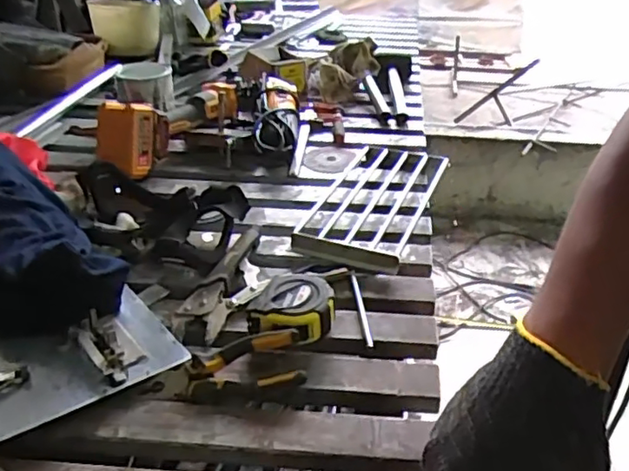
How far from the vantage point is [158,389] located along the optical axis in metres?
0.61

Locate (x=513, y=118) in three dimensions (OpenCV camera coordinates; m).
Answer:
(0.920, -0.543, 2.743)

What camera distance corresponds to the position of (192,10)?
1.57 m

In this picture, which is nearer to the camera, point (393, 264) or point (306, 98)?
point (393, 264)

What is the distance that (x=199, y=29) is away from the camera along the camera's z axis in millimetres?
1578

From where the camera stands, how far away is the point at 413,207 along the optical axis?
0.91 meters

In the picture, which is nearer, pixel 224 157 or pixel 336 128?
pixel 224 157

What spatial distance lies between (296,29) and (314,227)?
3.205 feet

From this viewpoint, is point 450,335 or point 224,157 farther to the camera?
point 450,335

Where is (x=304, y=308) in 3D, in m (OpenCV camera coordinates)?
(-0.010, 0.077, 0.648)

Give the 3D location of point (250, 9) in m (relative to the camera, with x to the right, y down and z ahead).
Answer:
(-0.182, -0.653, 1.754)

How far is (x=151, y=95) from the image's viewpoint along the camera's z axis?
1089 millimetres

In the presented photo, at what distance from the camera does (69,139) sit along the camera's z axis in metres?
1.16

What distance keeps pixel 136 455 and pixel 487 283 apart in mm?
1765

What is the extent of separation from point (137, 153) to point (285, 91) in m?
0.33

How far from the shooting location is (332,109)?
121.1 cm

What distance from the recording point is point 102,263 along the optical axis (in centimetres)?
67.8

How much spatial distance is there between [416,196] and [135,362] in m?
0.49

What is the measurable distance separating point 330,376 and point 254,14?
1.39 m

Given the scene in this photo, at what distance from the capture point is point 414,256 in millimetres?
819

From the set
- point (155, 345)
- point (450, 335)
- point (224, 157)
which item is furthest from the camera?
point (450, 335)

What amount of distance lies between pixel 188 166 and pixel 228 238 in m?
0.21

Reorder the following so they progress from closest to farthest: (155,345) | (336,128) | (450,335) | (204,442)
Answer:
(204,442)
(155,345)
(336,128)
(450,335)
